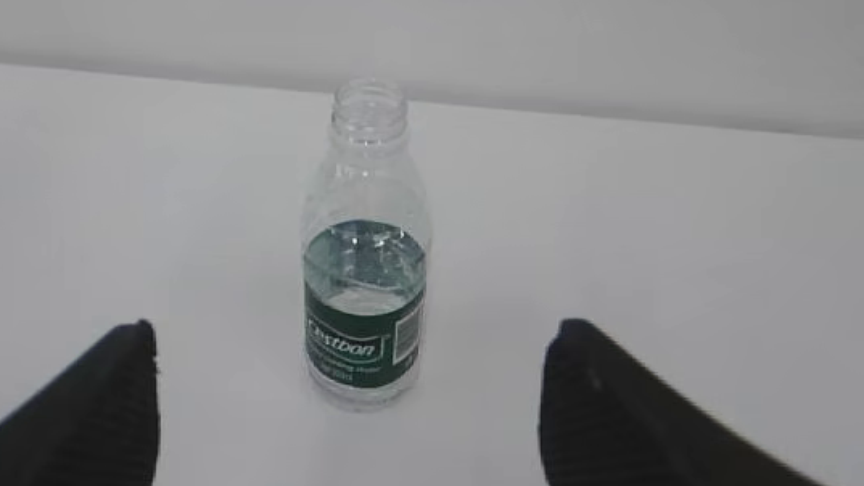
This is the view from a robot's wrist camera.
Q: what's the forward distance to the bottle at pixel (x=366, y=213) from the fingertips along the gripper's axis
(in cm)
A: approximately 19 cm
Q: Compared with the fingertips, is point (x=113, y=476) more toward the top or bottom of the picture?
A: bottom
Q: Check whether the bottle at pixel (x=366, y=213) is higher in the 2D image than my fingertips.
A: yes
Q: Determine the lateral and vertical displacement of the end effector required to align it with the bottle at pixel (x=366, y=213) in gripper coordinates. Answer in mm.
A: 12 mm to the right, 72 mm down
